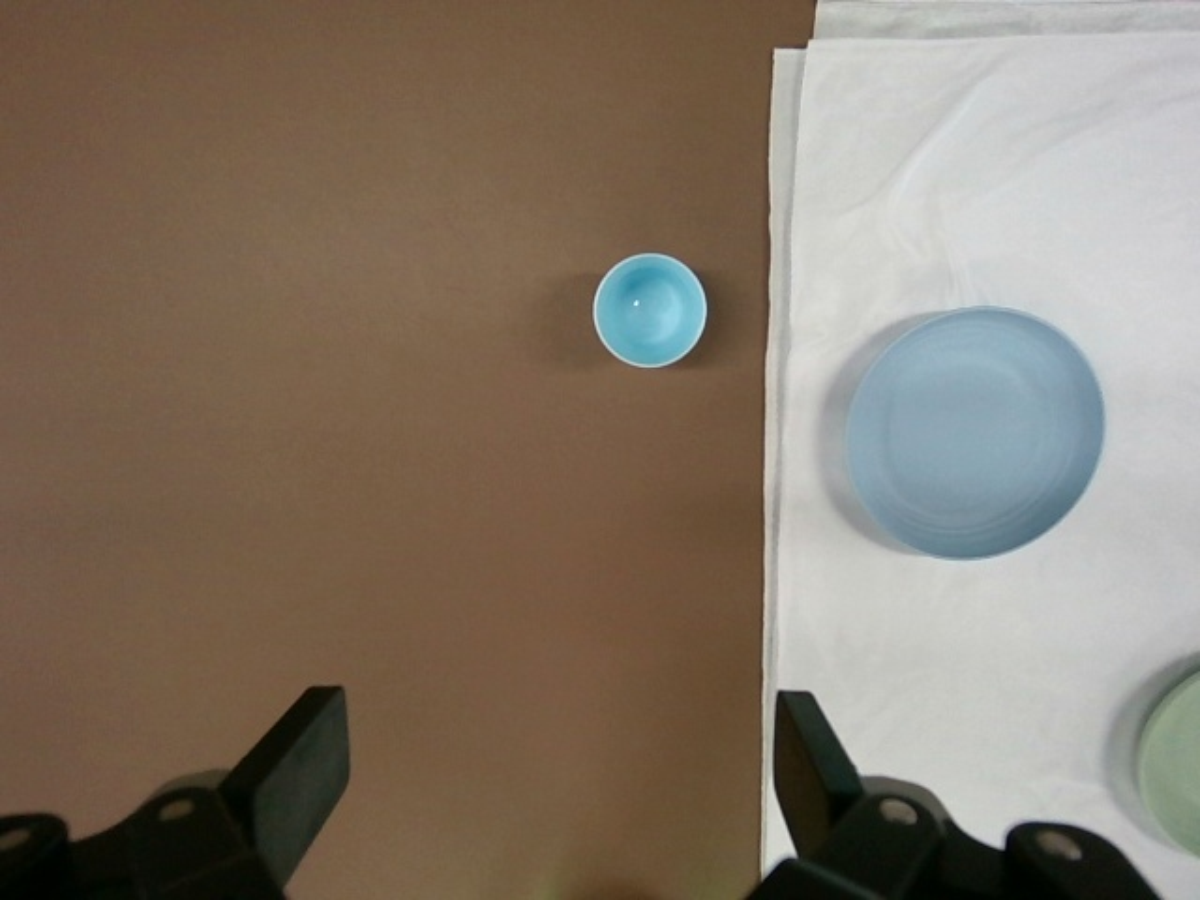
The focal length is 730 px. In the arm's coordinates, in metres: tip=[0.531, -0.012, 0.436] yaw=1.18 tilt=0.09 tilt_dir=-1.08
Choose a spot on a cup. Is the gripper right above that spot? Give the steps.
Cup: at (651, 310)
Going straight down, the gripper lands at: (624, 449)
Error right in the picture ≈ 0.023 m
Error up in the picture ≈ 0.111 m
Picture right, in the arm's axes = (cos(yaw), sin(yaw)) = (cos(1.18), sin(1.18)) = (0.381, 0.925)
Picture up, in the arm's axes = (-sin(yaw), cos(yaw)) = (-0.925, 0.381)
Move = error right × picture right + error up × picture up = 0.023 × (0.381, 0.925) + 0.111 × (-0.925, 0.381) = (-0.094, 0.064) m
New position = tip + move = (0.531, -0.012) + (-0.094, 0.064) = (0.437, 0.052) m
Distance to move = √((-0.094)² + 0.064²) = 0.114 m
Lined up (within 0.02 m)? 0.114 ≥ 0.02, so no
